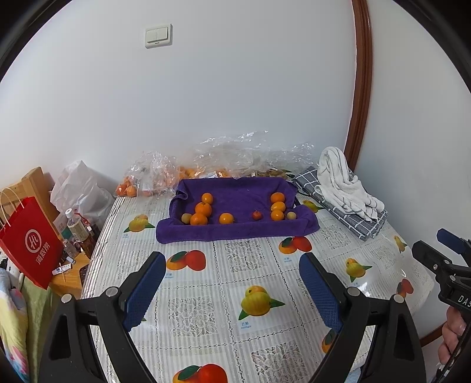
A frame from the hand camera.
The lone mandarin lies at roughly 0.422 meters from the camera.
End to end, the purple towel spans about 0.349 meters.
